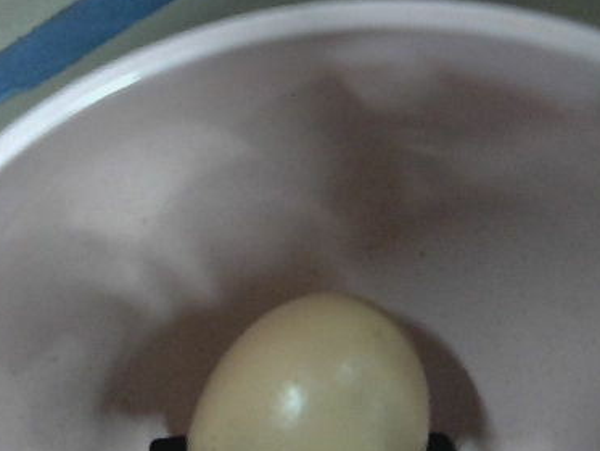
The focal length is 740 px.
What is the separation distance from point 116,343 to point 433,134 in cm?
7.8

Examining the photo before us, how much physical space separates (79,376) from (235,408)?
0.116 feet

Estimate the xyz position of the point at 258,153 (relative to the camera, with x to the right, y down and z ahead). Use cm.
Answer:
(-0.8, -1.4, 14.8)

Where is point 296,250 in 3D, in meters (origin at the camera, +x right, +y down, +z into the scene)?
(-0.001, 0.005, 0.155)

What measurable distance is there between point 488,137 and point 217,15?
0.192 feet

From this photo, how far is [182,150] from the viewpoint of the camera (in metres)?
0.14

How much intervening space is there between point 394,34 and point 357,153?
2.4 centimetres

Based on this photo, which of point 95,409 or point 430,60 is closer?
point 430,60

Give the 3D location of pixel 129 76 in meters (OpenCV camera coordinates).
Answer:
(-0.033, -0.029, 0.140)

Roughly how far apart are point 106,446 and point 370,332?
0.204ft

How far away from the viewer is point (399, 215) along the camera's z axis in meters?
0.15

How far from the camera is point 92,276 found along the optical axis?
0.15 meters

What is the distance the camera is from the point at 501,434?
0.17 metres

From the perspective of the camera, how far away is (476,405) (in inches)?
6.55

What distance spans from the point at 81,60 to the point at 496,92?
8.2cm

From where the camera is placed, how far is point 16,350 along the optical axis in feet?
0.46

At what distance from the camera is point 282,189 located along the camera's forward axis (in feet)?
0.50

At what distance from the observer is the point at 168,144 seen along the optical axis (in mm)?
143

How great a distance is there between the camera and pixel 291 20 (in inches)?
5.50
